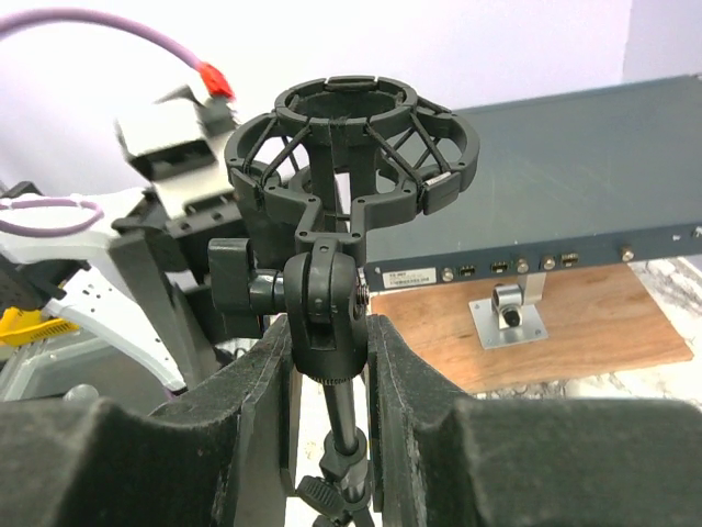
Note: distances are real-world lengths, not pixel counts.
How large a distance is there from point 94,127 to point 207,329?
0.57 m

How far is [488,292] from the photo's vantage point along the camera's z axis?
0.74m

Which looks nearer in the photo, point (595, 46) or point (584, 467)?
point (584, 467)

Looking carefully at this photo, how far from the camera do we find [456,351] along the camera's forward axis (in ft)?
2.21

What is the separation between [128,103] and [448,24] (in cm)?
50.3

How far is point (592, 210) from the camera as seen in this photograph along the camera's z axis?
39.8 centimetres

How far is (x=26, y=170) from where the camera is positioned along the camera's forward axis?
710 mm

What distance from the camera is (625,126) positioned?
49.0cm

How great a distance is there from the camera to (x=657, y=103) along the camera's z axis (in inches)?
20.34

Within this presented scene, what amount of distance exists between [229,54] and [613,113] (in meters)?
0.53

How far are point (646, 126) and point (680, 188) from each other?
0.399ft

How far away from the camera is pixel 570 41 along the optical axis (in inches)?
26.60

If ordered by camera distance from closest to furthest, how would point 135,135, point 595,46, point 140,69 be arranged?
point 135,135 → point 140,69 → point 595,46

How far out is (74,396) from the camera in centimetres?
74.5

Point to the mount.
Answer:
(351, 137)

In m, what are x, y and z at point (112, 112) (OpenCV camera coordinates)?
(-0.377, -0.239, 0.665)

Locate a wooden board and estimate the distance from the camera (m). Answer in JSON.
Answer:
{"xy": [592, 324], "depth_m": 0.650}

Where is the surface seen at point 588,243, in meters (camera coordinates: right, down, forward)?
(0.210, -0.020, 0.383)

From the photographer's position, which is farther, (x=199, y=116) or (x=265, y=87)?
(x=265, y=87)
